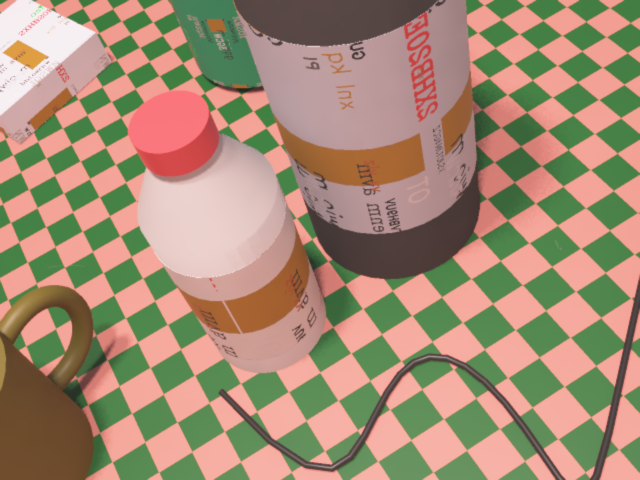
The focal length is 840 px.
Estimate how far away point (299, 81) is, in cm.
31.1
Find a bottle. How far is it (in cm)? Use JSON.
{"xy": [225, 235], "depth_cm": 31.5}
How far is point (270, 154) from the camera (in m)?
0.479
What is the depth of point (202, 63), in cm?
50.5
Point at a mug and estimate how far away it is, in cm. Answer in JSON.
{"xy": [38, 402], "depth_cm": 35.0}
